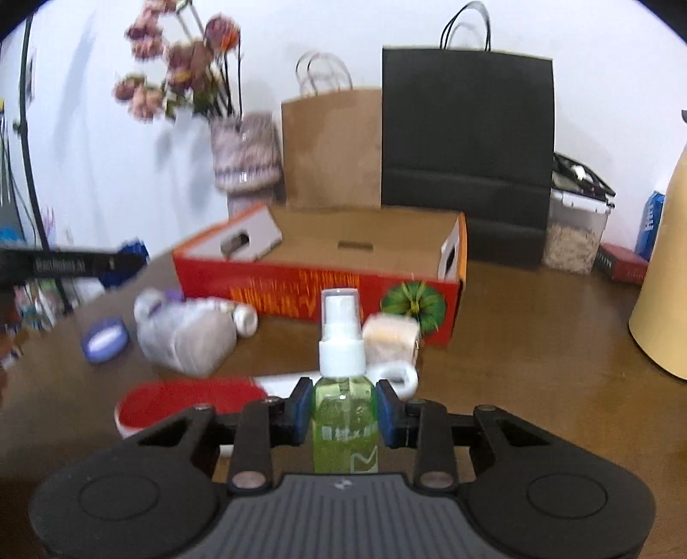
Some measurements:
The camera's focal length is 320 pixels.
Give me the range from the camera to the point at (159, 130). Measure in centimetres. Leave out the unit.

67.4

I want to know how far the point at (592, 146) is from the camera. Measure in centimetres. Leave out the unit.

38.1

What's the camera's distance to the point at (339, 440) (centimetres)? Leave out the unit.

12.2

